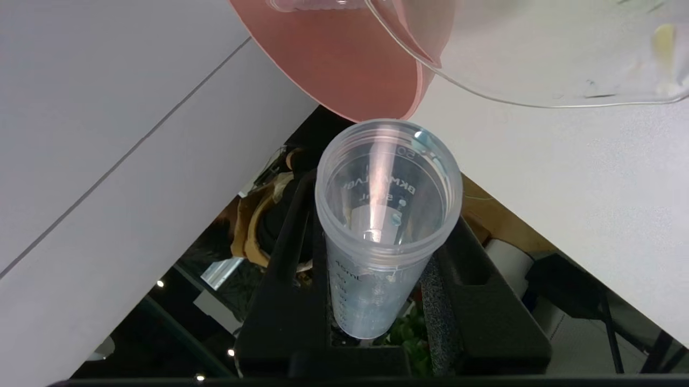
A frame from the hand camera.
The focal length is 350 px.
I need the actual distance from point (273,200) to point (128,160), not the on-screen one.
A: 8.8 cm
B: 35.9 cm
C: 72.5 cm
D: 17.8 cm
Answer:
C
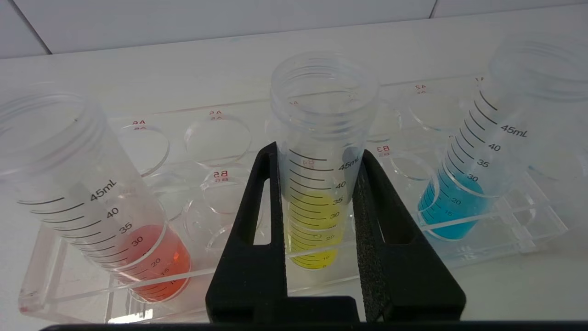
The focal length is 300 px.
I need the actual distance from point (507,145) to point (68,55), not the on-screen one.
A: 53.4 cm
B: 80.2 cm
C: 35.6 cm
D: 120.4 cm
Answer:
C
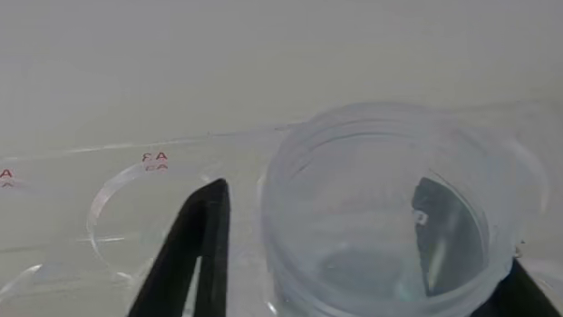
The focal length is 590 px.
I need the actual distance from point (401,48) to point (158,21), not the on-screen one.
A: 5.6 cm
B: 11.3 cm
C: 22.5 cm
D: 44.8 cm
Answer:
B
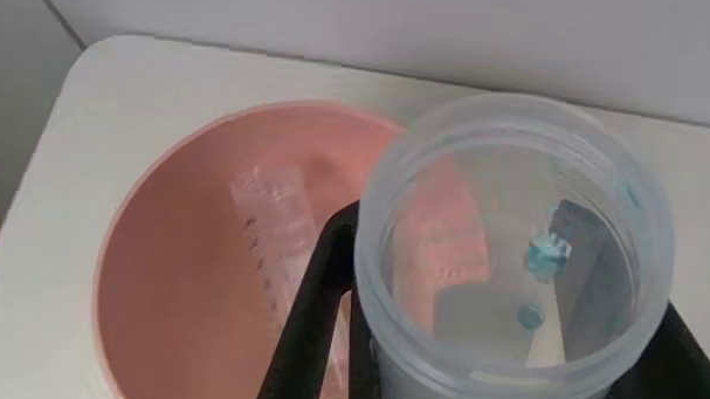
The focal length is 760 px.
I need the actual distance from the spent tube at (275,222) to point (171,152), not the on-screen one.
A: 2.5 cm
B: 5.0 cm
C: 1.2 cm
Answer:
B
